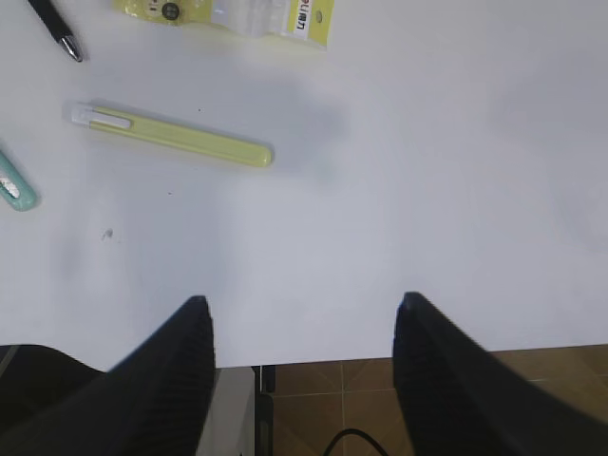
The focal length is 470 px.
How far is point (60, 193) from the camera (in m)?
0.31
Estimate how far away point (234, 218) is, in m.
0.32
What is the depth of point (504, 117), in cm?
32.6
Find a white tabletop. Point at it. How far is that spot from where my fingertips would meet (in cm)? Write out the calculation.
Where the fingertips would meet: pixel (301, 307), depth: about 12.1 cm
White tabletop: pixel (456, 171), depth: about 32.6 cm
Ahead = object depth - fingertip depth = 32.6 - 12.1 = 20.5 cm
Right of the fingertips: about 10.6 cm
Down from the fingertips: about -5.2 cm
Straight-line distance = sqrt(ahead^2 + right^2 + down^2) = sqrt(20.5^2 + 10.6^2 + (-5.2)^2) = 23.7 cm
